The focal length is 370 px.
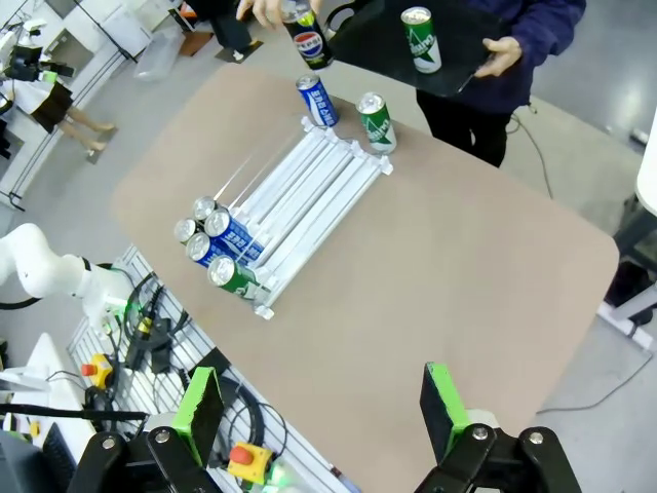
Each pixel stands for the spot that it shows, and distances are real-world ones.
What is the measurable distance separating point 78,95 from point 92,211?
1.822 metres

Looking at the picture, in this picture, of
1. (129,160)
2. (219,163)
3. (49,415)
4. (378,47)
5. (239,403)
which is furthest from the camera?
(129,160)

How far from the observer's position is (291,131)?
84.2 cm

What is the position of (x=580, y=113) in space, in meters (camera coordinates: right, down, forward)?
(1.297, -0.740, 1.531)

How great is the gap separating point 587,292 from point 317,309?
18.75 inches

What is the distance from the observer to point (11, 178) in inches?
122.18

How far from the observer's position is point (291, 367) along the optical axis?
2.119ft

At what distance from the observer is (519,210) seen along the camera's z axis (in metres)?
0.605

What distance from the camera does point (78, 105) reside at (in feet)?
10.840

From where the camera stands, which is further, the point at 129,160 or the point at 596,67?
the point at 129,160

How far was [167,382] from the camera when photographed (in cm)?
88.5

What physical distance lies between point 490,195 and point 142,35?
406.9 cm

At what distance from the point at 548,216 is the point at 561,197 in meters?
1.076

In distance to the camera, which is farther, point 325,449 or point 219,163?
point 219,163

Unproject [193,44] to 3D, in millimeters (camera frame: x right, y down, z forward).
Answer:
(-1260, -1960, 2922)

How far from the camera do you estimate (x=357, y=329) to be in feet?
2.070

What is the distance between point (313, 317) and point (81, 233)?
2.729 m

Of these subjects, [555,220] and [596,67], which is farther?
[596,67]

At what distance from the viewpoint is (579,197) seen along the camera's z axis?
1.400m

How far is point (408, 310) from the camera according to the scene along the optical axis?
0.614 metres

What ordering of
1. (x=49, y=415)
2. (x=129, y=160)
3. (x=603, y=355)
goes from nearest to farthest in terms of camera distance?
(x=49, y=415)
(x=603, y=355)
(x=129, y=160)

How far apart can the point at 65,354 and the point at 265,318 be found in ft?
3.007

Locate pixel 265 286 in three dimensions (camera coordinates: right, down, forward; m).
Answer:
(-0.117, 0.053, 0.671)
